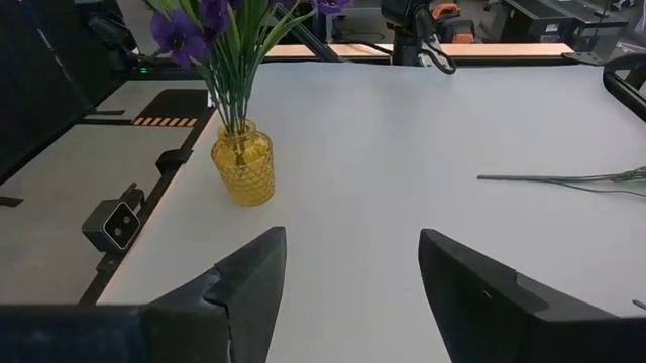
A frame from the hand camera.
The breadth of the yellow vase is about 6.5 centimeters.
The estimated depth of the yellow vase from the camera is 38.3 centimeters.
